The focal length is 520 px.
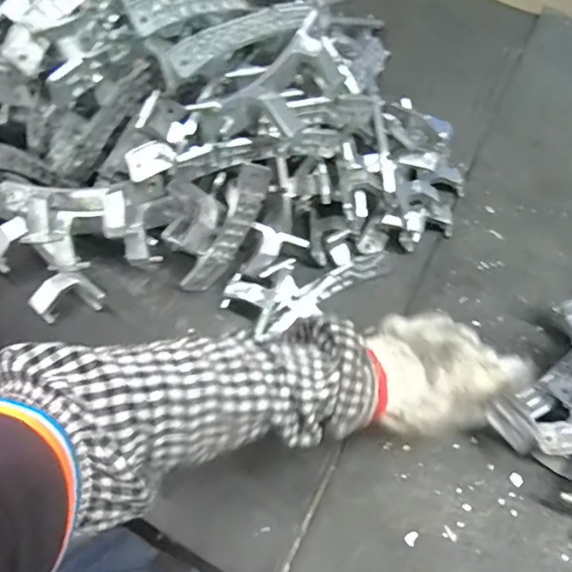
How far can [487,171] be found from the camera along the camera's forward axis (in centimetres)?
62.2

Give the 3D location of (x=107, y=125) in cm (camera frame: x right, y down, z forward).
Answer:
(-16.9, -15.3, 50.7)

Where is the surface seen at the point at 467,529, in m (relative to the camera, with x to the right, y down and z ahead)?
(0.158, 0.212, 0.451)

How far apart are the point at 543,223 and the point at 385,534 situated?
1.251 ft

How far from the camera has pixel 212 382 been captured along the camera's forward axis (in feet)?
1.112

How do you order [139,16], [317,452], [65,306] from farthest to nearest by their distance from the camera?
[65,306], [317,452], [139,16]

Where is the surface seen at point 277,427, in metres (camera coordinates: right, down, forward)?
(-0.006, 0.097, 0.360)

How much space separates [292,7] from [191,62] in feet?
0.381

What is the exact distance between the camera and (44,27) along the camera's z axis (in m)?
0.463

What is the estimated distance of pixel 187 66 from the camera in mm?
436

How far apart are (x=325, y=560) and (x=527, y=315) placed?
31.6cm

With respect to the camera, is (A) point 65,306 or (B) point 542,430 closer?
(B) point 542,430

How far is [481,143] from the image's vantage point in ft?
2.079

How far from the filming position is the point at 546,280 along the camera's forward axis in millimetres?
567

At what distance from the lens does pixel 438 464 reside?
476 mm

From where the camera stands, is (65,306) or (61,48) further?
(65,306)

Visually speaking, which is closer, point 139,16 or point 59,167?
point 139,16

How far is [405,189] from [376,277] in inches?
3.82

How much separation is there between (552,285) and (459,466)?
22.9cm

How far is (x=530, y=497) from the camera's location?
0.461 m

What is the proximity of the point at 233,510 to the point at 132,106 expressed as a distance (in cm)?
38.4

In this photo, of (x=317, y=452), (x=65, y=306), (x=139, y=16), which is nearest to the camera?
(x=139, y=16)

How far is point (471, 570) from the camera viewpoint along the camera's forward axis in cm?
43.7
